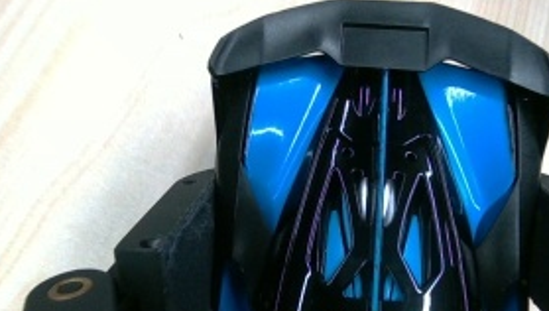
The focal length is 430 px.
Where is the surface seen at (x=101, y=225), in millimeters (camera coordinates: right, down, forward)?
(-48, 20, 127)

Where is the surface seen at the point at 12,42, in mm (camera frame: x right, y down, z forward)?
(-83, -36, 149)

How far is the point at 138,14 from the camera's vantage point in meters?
0.150

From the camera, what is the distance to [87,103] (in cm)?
14.0

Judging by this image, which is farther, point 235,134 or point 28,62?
point 28,62

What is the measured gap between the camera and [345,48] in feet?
0.247

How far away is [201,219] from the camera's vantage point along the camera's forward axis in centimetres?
7.6

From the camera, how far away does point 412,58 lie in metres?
0.074

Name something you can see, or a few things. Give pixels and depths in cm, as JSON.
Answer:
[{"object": "blue-and-black toy car", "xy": [376, 197], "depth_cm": 7.2}]

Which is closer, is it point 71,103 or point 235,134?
point 235,134

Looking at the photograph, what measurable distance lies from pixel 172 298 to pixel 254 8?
0.108m

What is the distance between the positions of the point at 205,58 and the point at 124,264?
90 mm

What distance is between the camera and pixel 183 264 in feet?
0.229

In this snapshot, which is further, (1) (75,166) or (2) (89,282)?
(1) (75,166)

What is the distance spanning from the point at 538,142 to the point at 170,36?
116 millimetres

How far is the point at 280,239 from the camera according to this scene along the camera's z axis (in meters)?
0.074

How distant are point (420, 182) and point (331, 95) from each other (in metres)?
0.022

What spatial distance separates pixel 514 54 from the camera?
7.1cm
